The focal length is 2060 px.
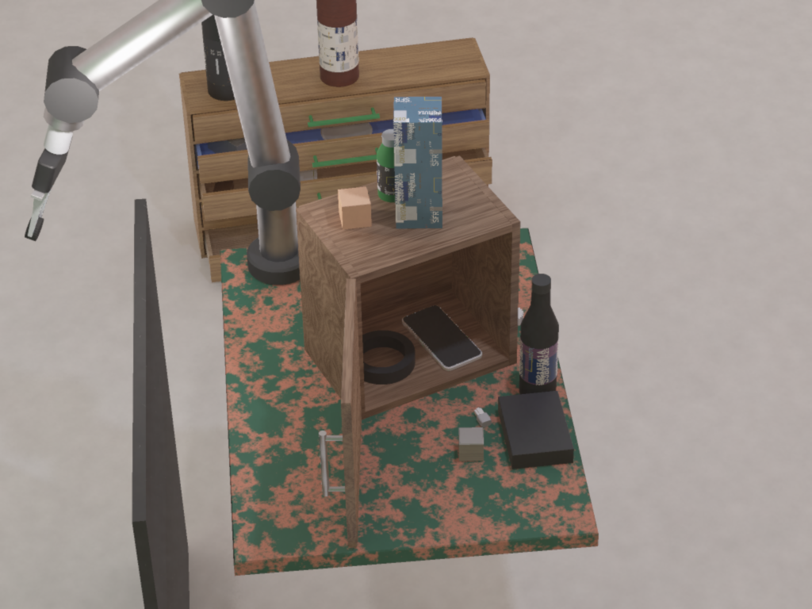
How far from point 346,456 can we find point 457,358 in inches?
18.08

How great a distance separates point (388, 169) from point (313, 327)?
1.010ft

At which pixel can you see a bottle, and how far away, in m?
(539, 341), 3.202 m

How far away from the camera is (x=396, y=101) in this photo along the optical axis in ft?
10.09

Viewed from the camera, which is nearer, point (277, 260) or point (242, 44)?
point (242, 44)

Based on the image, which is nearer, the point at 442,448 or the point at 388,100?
the point at 442,448

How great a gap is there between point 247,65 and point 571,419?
75.7cm

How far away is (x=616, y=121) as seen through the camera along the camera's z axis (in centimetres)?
518.4

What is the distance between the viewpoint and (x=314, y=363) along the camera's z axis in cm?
336.8

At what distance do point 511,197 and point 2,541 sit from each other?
153.3 centimetres

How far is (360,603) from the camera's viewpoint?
3.97 m

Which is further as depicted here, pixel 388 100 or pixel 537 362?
pixel 388 100

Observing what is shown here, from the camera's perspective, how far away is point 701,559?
13.273 ft

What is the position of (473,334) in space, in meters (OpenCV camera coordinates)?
(0.110, 0.049, 3.396)

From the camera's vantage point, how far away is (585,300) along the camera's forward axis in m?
4.65

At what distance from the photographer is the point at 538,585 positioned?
4.00 metres

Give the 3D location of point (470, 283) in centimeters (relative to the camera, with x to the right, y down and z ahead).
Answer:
(10.6, -3.5, 339.4)

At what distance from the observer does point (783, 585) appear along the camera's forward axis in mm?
3990
